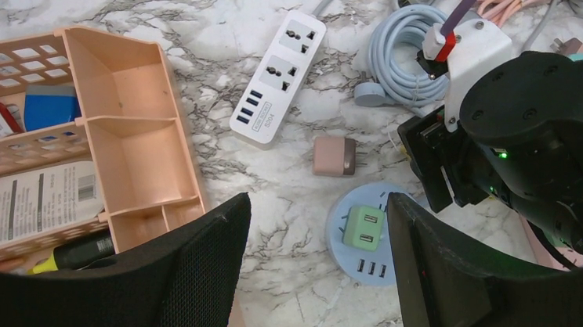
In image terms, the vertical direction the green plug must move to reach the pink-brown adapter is up.
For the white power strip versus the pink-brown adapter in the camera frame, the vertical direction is up.
